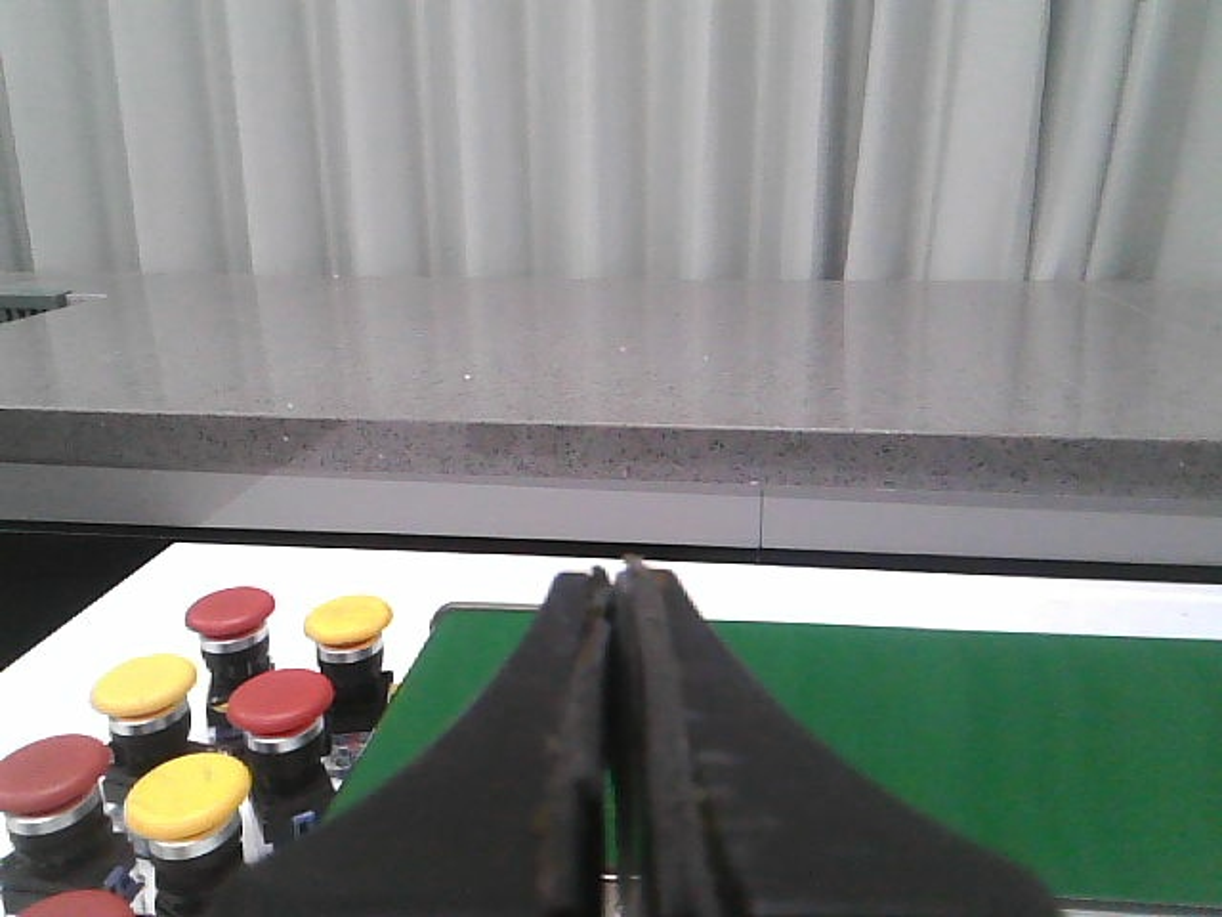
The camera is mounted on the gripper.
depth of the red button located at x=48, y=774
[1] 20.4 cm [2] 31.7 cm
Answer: 2
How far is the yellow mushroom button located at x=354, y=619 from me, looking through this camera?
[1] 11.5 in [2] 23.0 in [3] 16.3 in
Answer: 3
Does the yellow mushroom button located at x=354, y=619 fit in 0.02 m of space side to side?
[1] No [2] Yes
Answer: 1
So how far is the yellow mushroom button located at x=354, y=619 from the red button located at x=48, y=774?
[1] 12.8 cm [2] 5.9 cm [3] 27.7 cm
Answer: 1
